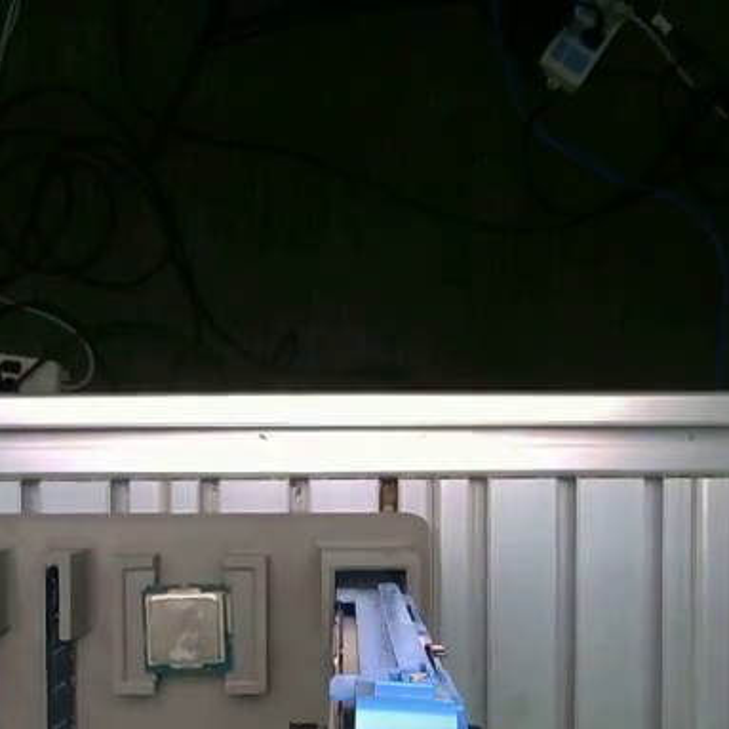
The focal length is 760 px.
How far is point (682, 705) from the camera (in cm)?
34.1
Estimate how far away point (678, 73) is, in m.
1.168
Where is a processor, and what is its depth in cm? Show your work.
Position in the image: (187, 629)
Edge pixels: (143, 630), (227, 627)
Apparent span = √((227 - 143)² + (630 - 627)²) = 84 px
Actual span ≈ 3.5 cm
Distance from the camera = focal length · actual span / apparent span = 760 · 3.5 / 84 = 31.7 cm
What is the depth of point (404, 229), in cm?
117.0
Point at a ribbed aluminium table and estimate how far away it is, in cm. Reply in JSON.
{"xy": [693, 629], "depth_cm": 34.1}
